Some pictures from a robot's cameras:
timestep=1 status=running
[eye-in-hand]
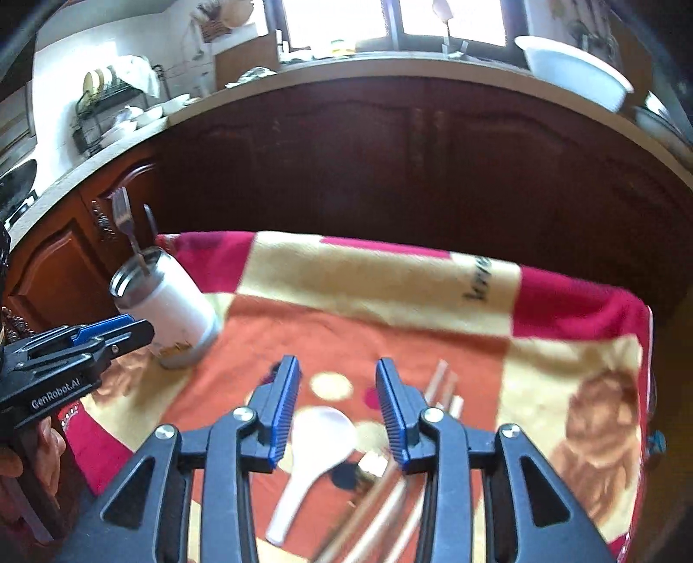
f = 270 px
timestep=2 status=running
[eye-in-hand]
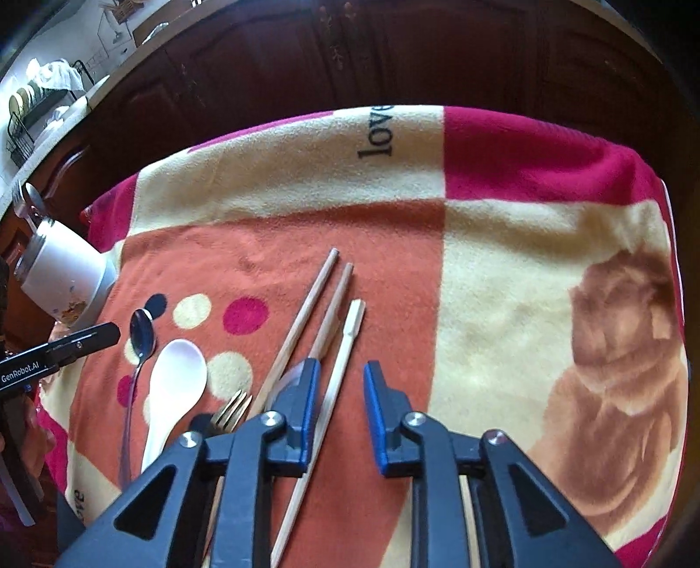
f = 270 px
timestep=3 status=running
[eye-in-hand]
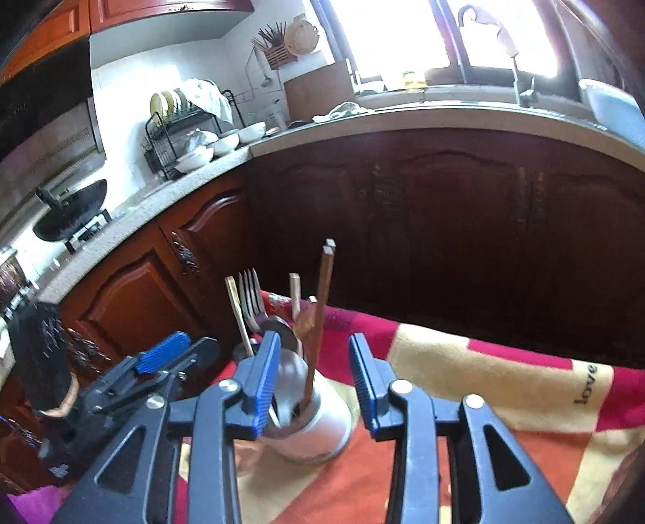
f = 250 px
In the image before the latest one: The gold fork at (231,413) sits 140 millimetres from the camera.
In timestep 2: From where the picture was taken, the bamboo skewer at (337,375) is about 138 millimetres away.
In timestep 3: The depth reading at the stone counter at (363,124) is 489 millimetres.
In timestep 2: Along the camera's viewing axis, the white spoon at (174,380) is 155 millimetres out.
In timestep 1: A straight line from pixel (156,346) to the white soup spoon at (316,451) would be 211 millimetres long.
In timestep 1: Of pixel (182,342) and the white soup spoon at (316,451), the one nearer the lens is the white soup spoon at (316,451).
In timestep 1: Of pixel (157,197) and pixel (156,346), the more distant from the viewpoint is pixel (157,197).
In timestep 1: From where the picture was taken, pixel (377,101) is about 466 millimetres away.
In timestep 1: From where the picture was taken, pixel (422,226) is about 657 millimetres away.
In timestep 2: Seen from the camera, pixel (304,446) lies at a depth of 71 millimetres.
